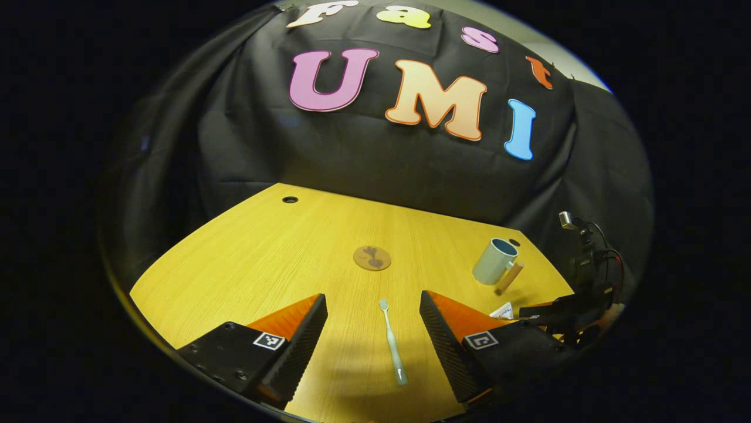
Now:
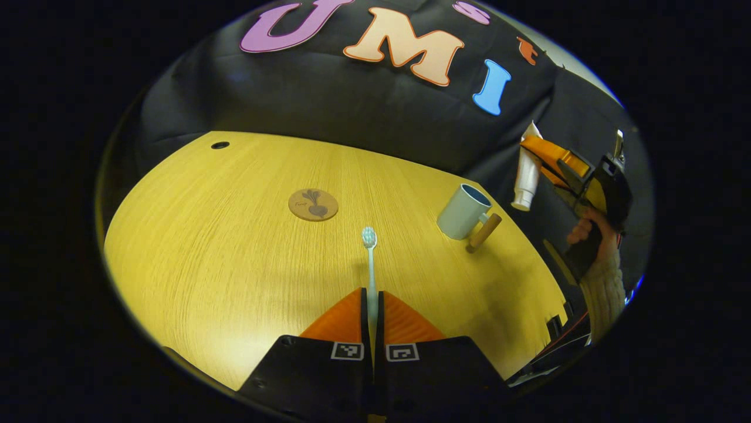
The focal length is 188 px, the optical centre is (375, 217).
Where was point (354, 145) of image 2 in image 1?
[404, 204]
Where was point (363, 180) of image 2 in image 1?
[412, 237]
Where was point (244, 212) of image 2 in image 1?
[318, 261]
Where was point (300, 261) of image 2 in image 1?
[361, 299]
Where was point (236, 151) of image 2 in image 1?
[306, 208]
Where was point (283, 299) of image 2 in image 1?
[345, 323]
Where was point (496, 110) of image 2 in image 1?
[528, 155]
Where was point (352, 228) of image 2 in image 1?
[401, 277]
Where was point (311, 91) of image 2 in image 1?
[364, 157]
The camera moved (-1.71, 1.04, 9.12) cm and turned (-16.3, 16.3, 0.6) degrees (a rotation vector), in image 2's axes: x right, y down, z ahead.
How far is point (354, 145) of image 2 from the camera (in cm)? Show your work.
In image 1: (404, 204)
Lens distortion: too large to triangulate
Depth by eye: about 56.4 cm
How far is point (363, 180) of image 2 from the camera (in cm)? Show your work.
In image 1: (412, 237)
Lens distortion: small
Without the rotation = (412, 237) rotated by (16.3, -16.3, -0.6) degrees = (358, 183)
Parallax in x = 358 - 363 = -5 px, too small to triangulate
Depth by eye: about 42.2 cm
